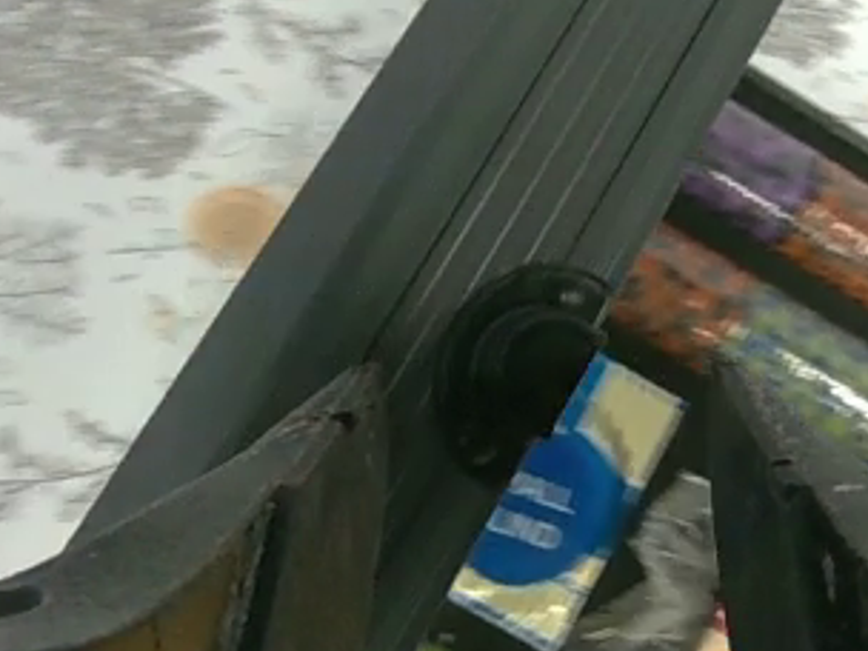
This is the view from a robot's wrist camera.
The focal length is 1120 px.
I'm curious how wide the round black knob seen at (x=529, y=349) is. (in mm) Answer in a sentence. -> For the round black knob seen at (x=529, y=349), the width is 20 mm.
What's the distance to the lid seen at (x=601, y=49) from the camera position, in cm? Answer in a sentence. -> From where the picture was taken, the lid seen at (x=601, y=49) is about 17.4 cm away.
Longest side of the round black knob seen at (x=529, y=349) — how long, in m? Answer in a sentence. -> In real life, the round black knob seen at (x=529, y=349) is about 0.034 m long.
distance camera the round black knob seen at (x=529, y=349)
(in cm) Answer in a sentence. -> Relative to the camera, the round black knob seen at (x=529, y=349) sits at a depth of 16.1 cm.
